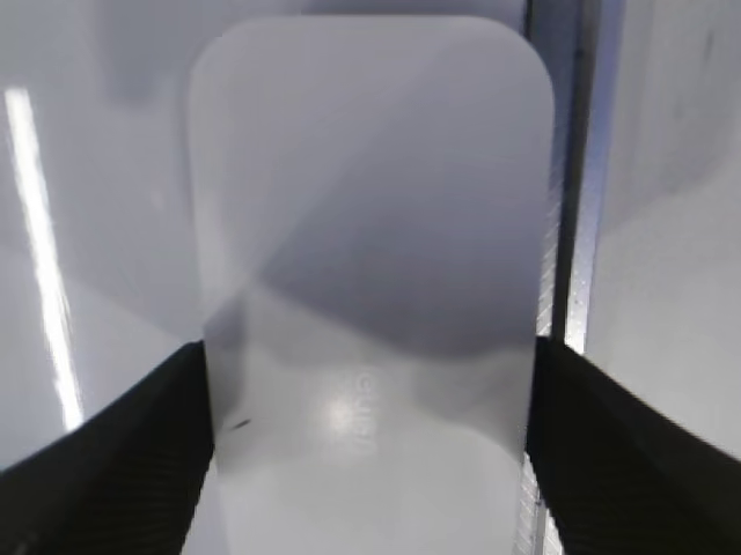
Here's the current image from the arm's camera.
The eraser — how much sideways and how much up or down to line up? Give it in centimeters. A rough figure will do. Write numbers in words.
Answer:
Right zero centimetres / up three centimetres
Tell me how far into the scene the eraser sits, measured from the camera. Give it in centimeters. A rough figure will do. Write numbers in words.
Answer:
Ten centimetres
